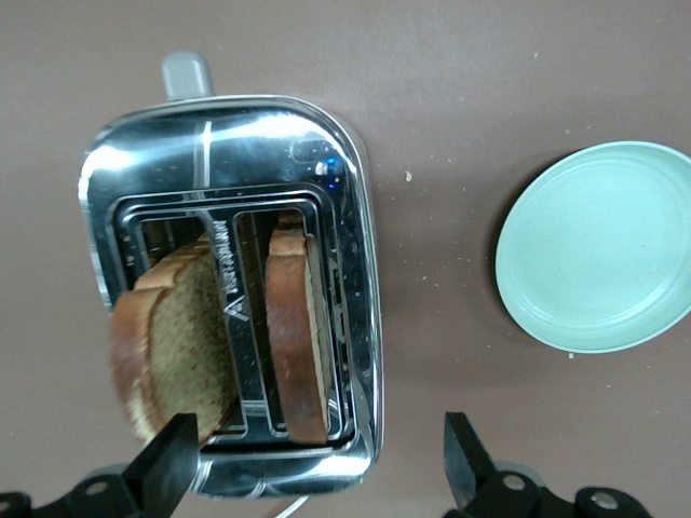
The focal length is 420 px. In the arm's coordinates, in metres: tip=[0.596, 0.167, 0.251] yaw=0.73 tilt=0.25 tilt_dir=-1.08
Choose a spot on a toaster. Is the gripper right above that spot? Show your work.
Toaster: pixel (226, 130)
Where the gripper would land: (337, 333)
Offset right in the picture ≈ -0.051 m
Offset up in the picture ≈ 0.109 m
Picture right, in the arm's axes = (cos(yaw), sin(yaw)) = (cos(0.73), sin(0.73)) = (0.745, 0.667)
Picture up, in the arm's axes = (-sin(yaw), cos(yaw)) = (-0.667, 0.745)
Move = offset right * picture right + offset up * picture up = -0.051 * (0.745, 0.667) + 0.109 * (-0.667, 0.745) = (-0.111, 0.047) m
Goal = tip + move = (0.596, 0.167) + (-0.111, 0.047) = (0.485, 0.214) m
Length of the move = sqrt((-0.111)^2 + 0.047^2) = 0.121 m
Lined up (within 0.02 m)? 0.121 >= 0.02, so no
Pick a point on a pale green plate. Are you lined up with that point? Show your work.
Pale green plate: pixel (599, 245)
Where the gripper would land: (337, 333)
Offset right in the picture ≈ 0.232 m
Offset up in the picture ≈ -0.002 m
Picture right, in the arm's axes = (cos(yaw), sin(yaw)) = (cos(0.73), sin(0.73)) = (0.745, 0.667)
Picture up, in the arm's axes = (-sin(yaw), cos(yaw)) = (-0.667, 0.745)
Move = offset right * picture right + offset up * picture up = 0.232 * (0.745, 0.667) + (-0.002) * (-0.667, 0.745) = (0.174, 0.153) m
Goal = tip + move = (0.596, 0.167) + (0.174, 0.153) = (0.770, 0.320) m
Length of the move = sqrt(0.174^2 + 0.153^2) = 0.232 m
Lined up (within 0.02 m)? 0.232 >= 0.02, so no
